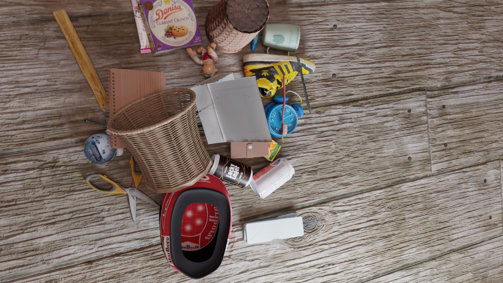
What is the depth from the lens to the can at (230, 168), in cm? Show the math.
Opposite edges: (211, 159), (252, 175)
True size across the view ≈ 13.5 cm
Size in the image = sqrt((252 - 211)^2 + (175 - 159)^2) = 44 px
Focal length ≈ 360 px
Depth = focal length * true size / size in the image = 360 * 13.5 / 44 = 110.5 cm
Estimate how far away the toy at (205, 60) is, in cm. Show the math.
Opposite edges: (210, 43), (210, 77)
True size across the view ≈ 10.0 cm
Size in the image = 77 - 43 = 34 px
Depth = focal length * true size / size in the image = 360 * 10.0 / 34 = 105.9 cm
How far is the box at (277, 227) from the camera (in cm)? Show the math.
Opposite edges: (243, 233), (303, 224)
True size across the view ≈ 19.7 cm
Size in the image = sqrt((303 - 243)^2 + (233 - 224)^2) = 61 px
Depth = focal length * true size / size in the image = 360 * 19.7 / 61 = 116.3 cm
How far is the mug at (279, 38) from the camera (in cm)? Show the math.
Opposite edges: (262, 37), (300, 37)
True size across the view ≈ 11.6 cm
Size in the image = 300 - 262 = 38 px
Depth = focal length * true size / size in the image = 360 * 11.6 / 38 = 109.9 cm
